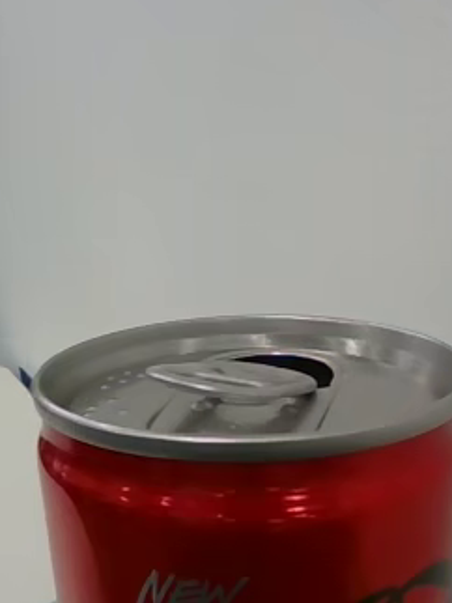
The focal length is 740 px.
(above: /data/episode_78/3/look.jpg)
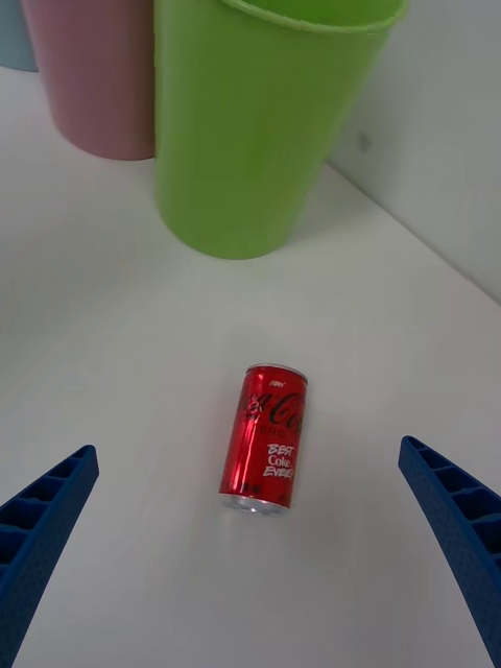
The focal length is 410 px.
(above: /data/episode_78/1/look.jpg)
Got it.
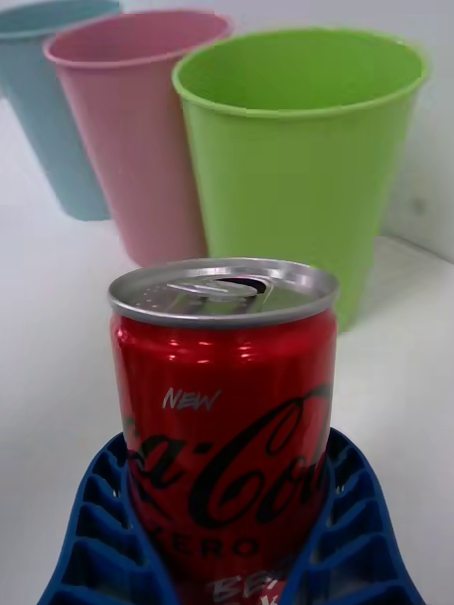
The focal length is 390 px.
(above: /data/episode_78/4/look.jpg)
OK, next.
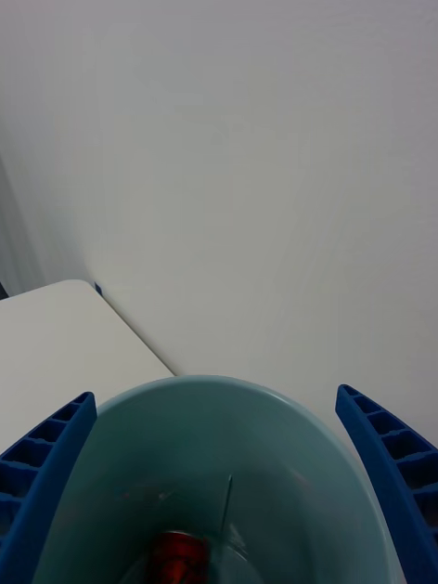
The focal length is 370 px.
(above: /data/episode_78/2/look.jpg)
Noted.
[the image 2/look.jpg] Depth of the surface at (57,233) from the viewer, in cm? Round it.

74 centimeters

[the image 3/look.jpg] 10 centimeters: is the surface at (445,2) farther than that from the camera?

yes

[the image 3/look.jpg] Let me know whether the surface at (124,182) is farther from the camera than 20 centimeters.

yes

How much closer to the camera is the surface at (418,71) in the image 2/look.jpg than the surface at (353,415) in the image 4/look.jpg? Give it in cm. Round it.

14 centimeters

